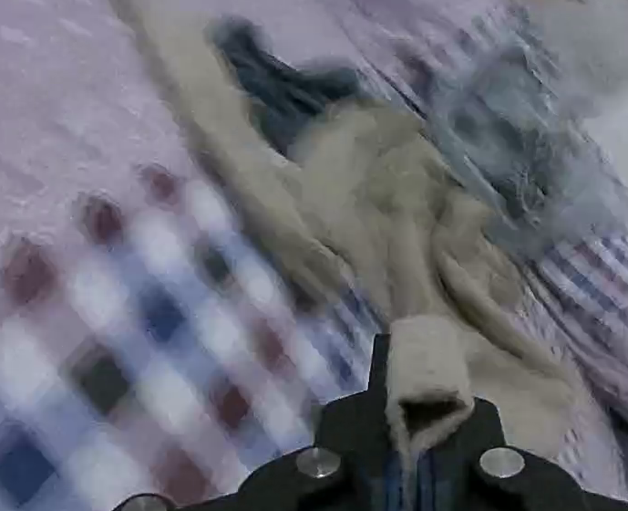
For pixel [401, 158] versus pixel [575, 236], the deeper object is pixel [575, 236].
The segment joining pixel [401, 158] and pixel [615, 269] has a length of 717 millimetres.
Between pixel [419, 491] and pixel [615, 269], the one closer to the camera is pixel [419, 491].
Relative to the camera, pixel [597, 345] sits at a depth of 1020 millimetres.
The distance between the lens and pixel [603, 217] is 966 millimetres.
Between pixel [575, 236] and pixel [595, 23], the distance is 643 millimetres.
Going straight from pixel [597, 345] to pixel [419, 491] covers 1095 millimetres.
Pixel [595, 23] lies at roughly 1195 millimetres from the camera.
